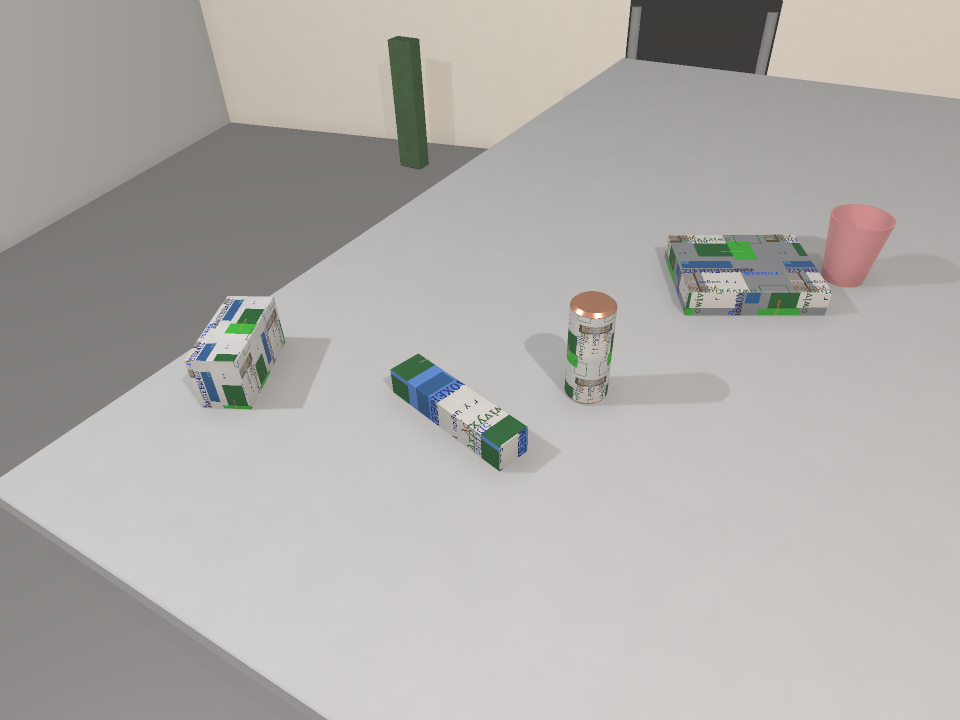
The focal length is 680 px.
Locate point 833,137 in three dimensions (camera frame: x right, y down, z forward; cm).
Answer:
(77.0, -48.4, 148.4)

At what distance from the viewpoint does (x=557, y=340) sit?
36.85 inches

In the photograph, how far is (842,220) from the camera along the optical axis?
1.022 metres

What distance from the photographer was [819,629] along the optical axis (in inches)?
23.47

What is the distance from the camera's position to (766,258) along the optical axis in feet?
3.325

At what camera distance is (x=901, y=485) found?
0.720m

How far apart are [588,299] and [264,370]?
0.422 metres

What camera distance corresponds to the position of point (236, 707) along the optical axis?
1253 millimetres

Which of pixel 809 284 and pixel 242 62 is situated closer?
pixel 809 284

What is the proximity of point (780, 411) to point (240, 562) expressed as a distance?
626 mm

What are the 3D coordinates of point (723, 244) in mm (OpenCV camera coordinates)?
(375, -178, 1050)

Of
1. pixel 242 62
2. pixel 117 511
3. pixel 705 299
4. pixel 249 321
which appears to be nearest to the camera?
pixel 117 511

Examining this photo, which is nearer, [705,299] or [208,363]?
[208,363]

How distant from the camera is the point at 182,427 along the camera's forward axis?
82.0 cm

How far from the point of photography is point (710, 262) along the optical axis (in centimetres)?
100.9

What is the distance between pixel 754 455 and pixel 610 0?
2.574m

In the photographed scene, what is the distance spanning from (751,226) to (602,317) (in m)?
0.572

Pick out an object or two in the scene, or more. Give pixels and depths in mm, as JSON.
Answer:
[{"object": "box", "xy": [745, 276], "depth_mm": 976}, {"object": "cup", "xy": [854, 244], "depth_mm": 968}]
